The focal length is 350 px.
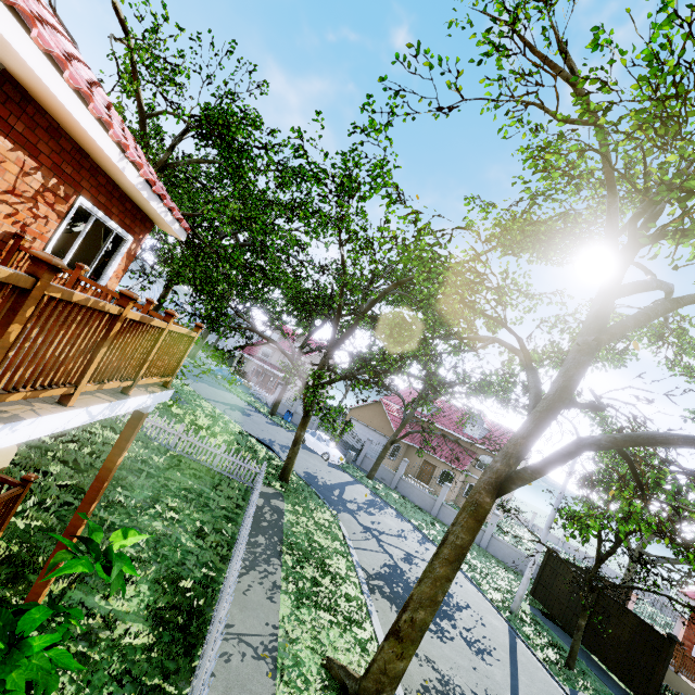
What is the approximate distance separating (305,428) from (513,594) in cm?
1312

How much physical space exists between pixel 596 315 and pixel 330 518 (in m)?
12.8

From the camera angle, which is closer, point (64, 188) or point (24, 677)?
point (24, 677)

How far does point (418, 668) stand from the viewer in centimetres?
852

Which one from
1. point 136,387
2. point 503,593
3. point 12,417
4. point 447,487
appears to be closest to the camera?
point 12,417

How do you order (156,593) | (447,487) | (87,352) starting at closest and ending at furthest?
1. (87,352)
2. (156,593)
3. (447,487)

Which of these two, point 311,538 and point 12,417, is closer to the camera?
point 12,417

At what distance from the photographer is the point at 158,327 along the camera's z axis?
397cm

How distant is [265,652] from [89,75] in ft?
37.9

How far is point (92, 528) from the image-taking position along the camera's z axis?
407 centimetres

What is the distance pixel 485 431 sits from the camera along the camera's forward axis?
36.1m

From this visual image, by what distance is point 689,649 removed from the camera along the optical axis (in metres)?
15.9

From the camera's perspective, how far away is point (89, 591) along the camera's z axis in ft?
19.4

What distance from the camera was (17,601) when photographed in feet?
16.6

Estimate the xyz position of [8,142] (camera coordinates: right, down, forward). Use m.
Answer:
(-4.30, -2.59, 4.40)

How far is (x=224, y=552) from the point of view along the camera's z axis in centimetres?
882

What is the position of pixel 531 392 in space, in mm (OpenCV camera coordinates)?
(3871, 948, 7309)

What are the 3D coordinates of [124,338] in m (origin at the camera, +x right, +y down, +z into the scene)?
(-2.17, -0.09, 3.38)

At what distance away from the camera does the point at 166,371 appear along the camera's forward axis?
5.05 metres

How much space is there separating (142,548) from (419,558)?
12479 mm

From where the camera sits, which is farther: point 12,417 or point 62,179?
point 62,179

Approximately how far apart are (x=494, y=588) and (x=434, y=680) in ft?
34.0

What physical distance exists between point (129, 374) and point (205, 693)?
13.0 feet
